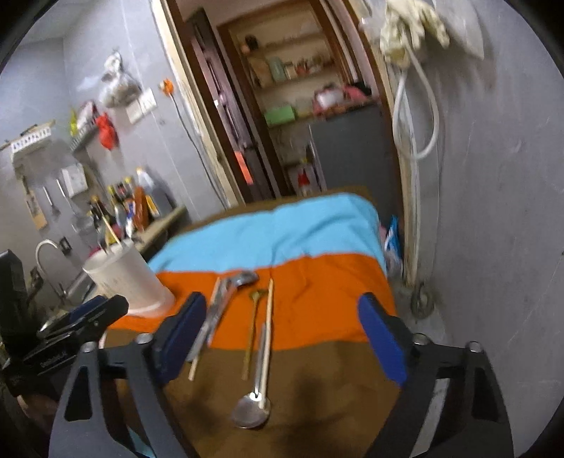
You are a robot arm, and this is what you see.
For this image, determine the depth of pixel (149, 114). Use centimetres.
Roughly 68.3 cm from the viewpoint.
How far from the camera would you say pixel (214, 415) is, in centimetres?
Depth: 14.8 cm.
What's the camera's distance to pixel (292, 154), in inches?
It's roughly 76.1 in from the lens.
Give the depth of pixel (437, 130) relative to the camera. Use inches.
Pixel (437, 130) sits about 19.0 in away.
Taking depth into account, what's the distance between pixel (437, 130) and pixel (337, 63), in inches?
About 58.3 in, straight-line.
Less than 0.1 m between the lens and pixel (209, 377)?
no
